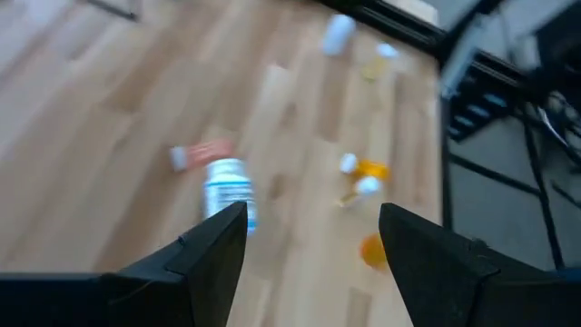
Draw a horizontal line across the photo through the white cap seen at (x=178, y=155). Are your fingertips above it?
No.

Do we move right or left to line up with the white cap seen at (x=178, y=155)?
That's left.

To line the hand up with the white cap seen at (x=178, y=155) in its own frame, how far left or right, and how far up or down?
You'd move 5.6 inches left and 2.0 inches down.

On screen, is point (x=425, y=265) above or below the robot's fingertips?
In the shot, point (x=425, y=265) is below the robot's fingertips.

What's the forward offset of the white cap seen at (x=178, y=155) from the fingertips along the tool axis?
About 9.0 inches along the axis.

